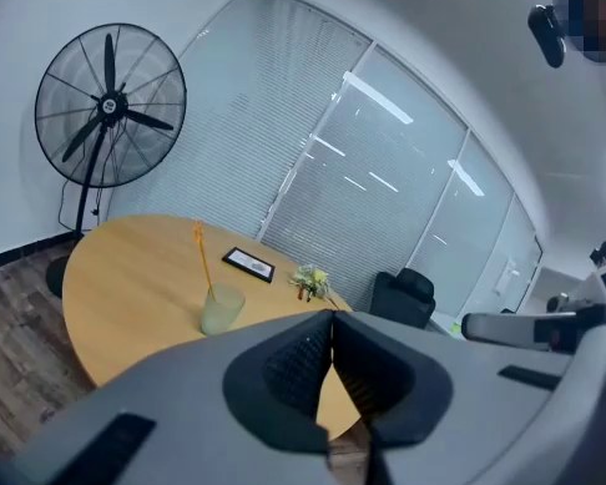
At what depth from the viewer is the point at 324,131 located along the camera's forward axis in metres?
1.009

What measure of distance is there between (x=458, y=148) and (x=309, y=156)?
1.220 metres

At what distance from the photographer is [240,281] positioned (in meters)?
0.616

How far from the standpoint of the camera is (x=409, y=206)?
117.3 cm

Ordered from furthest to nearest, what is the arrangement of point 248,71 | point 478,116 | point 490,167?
point 490,167, point 478,116, point 248,71

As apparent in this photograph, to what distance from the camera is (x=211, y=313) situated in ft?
1.134

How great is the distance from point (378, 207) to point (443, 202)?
58.4 centimetres

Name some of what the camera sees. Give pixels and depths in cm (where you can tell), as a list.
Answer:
- stick (205, 262)
- cup (221, 308): 34.1 cm

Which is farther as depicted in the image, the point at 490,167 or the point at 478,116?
the point at 490,167

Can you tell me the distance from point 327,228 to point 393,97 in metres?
1.019

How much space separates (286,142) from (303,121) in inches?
6.63

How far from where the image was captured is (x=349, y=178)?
1094mm

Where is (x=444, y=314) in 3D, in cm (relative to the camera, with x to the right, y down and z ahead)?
(119.9, 66.1, 133.0)

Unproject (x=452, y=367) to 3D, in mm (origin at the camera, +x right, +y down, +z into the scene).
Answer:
(50, 45, 48)

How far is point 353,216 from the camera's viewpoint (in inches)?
45.47

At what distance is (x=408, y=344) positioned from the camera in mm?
67

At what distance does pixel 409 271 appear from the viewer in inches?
45.17

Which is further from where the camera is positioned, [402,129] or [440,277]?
[440,277]
